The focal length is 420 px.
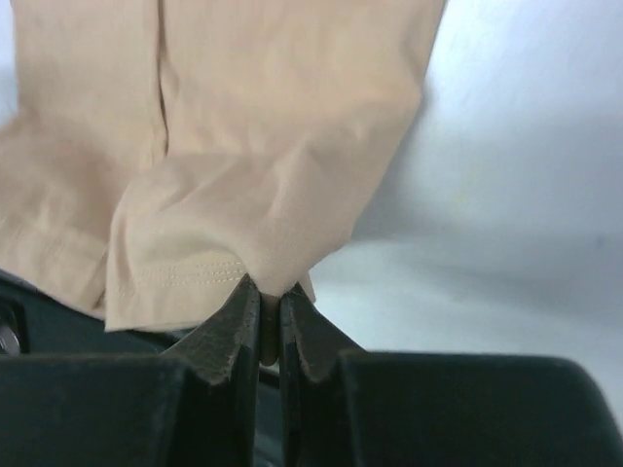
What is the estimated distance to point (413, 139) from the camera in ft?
0.59

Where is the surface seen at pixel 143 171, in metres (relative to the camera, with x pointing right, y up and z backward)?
(-0.092, 0.034, -0.225)

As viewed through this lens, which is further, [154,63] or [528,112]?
[154,63]

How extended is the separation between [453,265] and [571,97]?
2.98 inches

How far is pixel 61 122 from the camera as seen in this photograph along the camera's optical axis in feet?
0.81

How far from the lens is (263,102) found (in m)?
0.19

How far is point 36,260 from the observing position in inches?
8.02

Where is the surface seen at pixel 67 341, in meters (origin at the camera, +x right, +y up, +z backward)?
(-0.190, -0.085, -0.313)

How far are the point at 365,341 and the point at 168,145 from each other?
14.4 cm

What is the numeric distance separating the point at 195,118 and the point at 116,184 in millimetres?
66

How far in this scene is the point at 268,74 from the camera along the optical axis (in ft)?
0.61

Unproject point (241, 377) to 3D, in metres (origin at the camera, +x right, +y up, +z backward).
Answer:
(-0.012, -0.025, -0.073)

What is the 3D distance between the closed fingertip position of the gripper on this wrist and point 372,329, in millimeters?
81

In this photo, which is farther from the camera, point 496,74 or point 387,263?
point 387,263

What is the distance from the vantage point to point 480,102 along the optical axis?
16.6 centimetres

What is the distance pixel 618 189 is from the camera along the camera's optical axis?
0.16 metres

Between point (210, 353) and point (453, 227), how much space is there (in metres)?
0.13

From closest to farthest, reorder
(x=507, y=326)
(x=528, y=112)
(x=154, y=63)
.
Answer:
(x=528, y=112) → (x=507, y=326) → (x=154, y=63)

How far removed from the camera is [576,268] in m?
0.17

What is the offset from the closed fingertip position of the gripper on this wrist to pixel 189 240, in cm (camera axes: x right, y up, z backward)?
(-3.2, 1.5, -1.1)

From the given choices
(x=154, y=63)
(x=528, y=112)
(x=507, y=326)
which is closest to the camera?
(x=528, y=112)

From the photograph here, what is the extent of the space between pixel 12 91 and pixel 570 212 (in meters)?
0.33

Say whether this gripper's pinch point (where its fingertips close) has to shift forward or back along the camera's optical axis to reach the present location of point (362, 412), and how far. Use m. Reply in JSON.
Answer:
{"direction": "back", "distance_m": 0.115}

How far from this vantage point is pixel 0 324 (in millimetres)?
335

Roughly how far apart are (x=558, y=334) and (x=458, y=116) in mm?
96

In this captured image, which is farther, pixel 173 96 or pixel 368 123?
pixel 173 96

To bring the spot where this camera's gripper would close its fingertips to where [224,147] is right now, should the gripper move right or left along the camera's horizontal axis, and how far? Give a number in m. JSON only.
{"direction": "left", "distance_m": 0.028}
